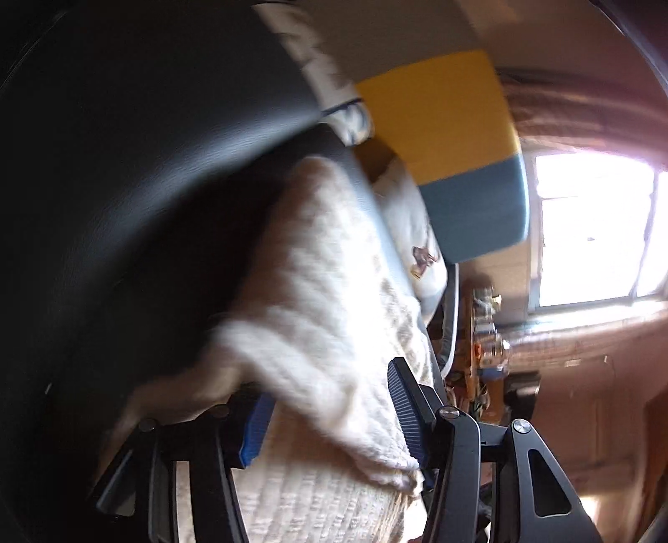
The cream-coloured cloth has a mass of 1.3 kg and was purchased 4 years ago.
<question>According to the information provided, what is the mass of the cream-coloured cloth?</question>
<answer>The mass of the cream-coloured cloth is 1.3 kg.</answer>
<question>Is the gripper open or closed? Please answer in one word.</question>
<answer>Open</answer>
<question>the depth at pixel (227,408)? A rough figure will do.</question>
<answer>approximately 77 mm</answer>
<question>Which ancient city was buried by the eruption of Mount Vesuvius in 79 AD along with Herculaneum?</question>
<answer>The city of Pompeii was buried by the eruption along with Herculaneum.</answer>
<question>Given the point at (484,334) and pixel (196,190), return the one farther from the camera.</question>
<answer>the point at (484,334)</answer>
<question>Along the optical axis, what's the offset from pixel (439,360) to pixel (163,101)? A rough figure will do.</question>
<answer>approximately -639 mm</answer>
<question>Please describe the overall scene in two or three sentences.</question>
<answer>The photograph is a tilted view of an indoor room, with a black two-fingered gripper in the foreground near a cream-coloured textured cloth on a dark, glossy padded surface. Behind the cloth are a pale cushion with a brown animal print and a large padded piece with grey, yellow and blue sections. On the right, a bright window with curtains stands near a group of small items.</answer>
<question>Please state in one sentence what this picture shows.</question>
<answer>The picture shows a two-fingered gripper at a cream-coloured textured cloth on a dark, glossy padded seat, with cushions and a bright window beyond.</answer>
